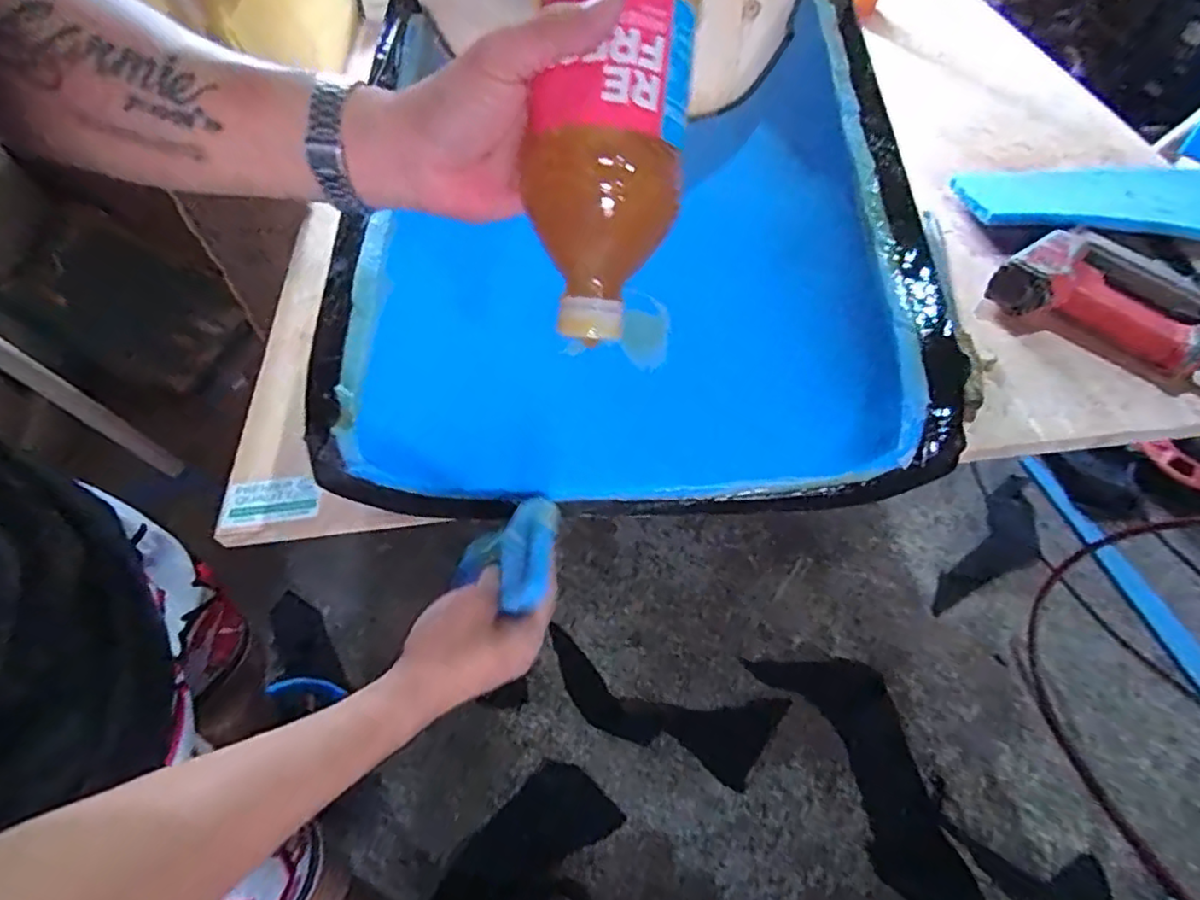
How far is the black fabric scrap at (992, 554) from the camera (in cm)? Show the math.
Edges: (1024, 477), (939, 615)
Actual size: about 31.7 cm
Size in the image = sqrt((1024 - 939)^2 + (615 - 477)^2) = 162 px
Focal length: about 640 px
Distance = focal length * actual size / size in the image = 640 * 31.7 / 162 = 125.2 cm
